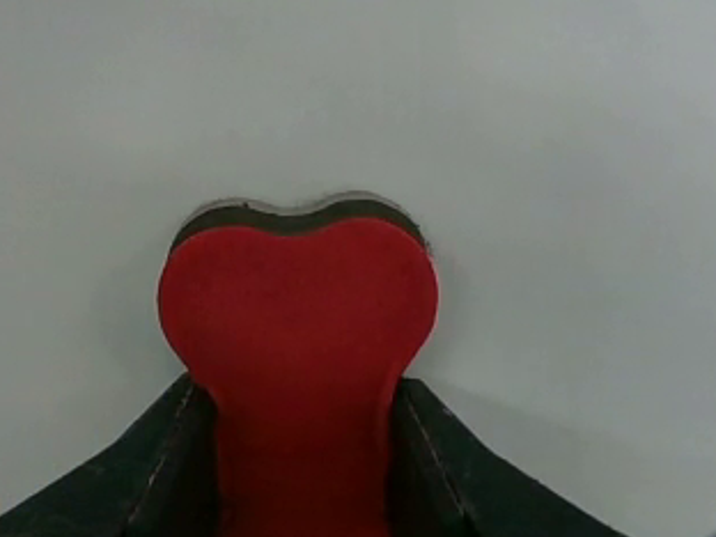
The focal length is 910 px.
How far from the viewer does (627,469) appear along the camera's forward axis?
6.58 inches

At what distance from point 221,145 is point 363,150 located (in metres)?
0.022

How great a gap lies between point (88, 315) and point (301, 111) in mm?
51

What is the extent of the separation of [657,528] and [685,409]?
2.6cm

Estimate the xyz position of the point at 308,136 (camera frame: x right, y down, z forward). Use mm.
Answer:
(-8, -21, 141)

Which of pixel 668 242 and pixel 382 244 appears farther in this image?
pixel 668 242

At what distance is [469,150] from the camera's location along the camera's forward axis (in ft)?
0.469

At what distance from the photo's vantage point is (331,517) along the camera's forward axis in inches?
5.26

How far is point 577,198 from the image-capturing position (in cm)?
14.7

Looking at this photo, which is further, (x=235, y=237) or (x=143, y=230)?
(x=143, y=230)

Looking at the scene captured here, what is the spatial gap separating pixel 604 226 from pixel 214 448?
7.2cm

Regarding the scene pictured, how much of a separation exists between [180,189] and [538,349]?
6.6 centimetres

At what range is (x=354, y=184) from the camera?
0.144 m

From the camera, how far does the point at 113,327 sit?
15.2cm

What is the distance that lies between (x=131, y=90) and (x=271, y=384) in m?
0.050

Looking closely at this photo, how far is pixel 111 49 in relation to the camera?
0.134 m

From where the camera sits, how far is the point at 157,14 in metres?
0.132

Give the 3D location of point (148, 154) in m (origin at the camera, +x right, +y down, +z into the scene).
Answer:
(-0.033, -0.018, 0.141)

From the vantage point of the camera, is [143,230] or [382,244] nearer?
[382,244]

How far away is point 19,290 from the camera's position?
0.149m

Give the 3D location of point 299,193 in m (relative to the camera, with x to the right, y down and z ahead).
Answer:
(-0.009, -0.012, 0.144)
